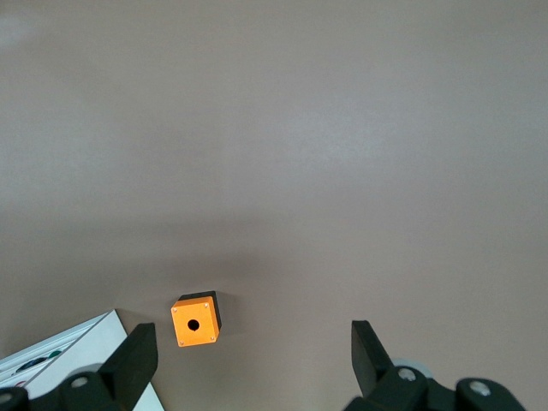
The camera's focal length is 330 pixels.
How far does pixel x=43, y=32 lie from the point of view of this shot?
approximately 0.617 m
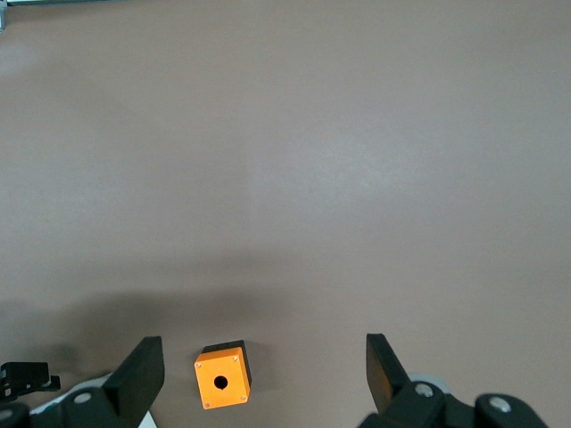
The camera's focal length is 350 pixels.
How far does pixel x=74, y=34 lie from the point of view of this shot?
approximately 0.588 m
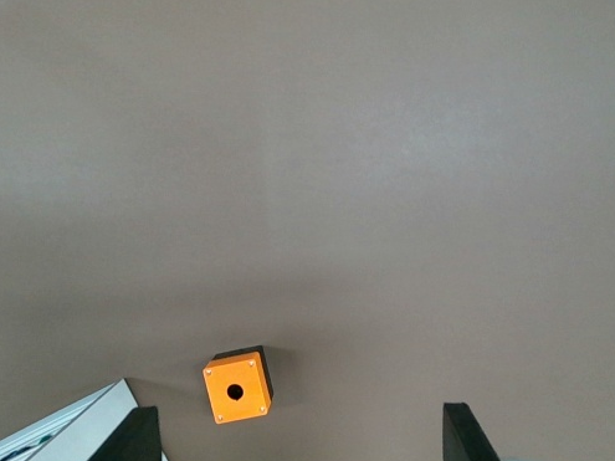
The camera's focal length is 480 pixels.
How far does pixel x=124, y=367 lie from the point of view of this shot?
approximately 0.711 m
